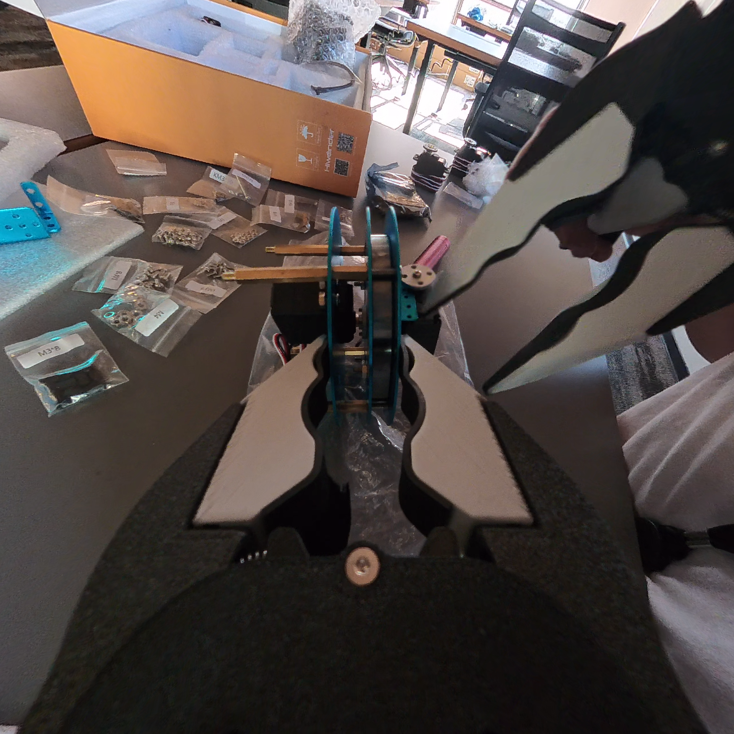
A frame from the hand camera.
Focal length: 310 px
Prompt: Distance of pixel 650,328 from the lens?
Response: 12.1cm

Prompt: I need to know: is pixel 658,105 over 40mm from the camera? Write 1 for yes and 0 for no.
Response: 1

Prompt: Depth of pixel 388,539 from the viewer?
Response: 17.4cm

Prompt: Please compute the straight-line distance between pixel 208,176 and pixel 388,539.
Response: 38.8cm

